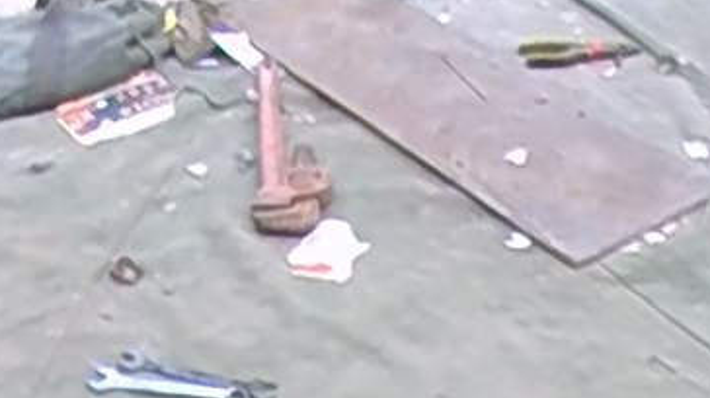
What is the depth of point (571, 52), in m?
1.549
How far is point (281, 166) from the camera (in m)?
1.377
